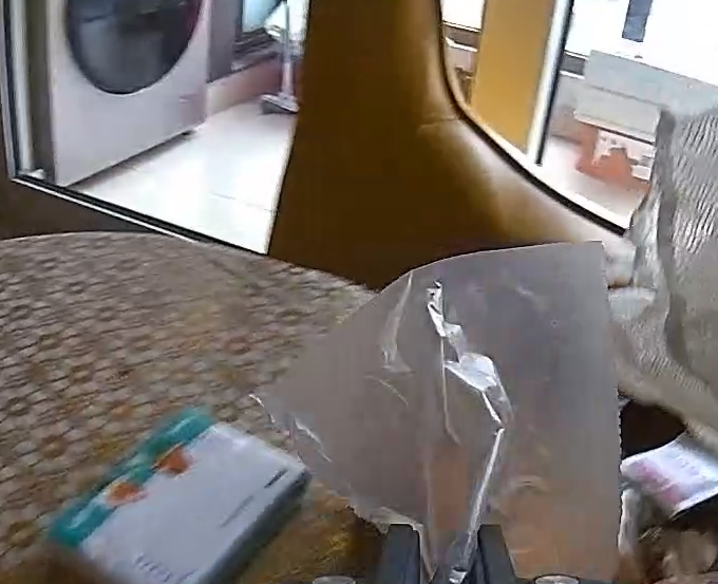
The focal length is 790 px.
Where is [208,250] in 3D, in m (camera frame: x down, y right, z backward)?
(-0.033, -0.120, -0.622)

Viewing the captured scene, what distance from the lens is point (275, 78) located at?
2.542m

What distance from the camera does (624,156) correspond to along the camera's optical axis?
216.9 cm

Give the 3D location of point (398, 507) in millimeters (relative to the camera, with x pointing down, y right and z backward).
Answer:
(42, 7, -150)

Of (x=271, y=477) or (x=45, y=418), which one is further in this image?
(x=45, y=418)

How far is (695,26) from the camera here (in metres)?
2.200

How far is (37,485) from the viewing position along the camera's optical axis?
15.67 inches

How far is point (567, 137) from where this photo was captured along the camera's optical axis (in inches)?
88.81

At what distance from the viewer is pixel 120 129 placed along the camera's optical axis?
1.935m

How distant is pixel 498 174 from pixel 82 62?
1.284 meters

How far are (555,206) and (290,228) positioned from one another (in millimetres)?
301

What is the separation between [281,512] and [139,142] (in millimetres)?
1788

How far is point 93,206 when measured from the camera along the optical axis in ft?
4.790

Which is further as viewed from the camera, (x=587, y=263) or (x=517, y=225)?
(x=517, y=225)

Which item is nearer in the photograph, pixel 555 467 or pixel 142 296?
pixel 555 467

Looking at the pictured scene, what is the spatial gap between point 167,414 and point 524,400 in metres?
0.338

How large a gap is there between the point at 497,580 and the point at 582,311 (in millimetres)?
71

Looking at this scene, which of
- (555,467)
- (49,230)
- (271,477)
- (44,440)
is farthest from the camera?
(49,230)

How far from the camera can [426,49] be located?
2.609ft

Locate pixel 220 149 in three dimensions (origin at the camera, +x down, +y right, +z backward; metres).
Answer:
(-0.397, -0.389, -2.161)

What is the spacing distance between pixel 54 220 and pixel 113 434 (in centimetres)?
118.8

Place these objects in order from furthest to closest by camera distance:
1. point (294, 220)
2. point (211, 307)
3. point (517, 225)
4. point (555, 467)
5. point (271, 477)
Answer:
point (294, 220)
point (517, 225)
point (211, 307)
point (271, 477)
point (555, 467)

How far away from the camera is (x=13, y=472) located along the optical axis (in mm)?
404
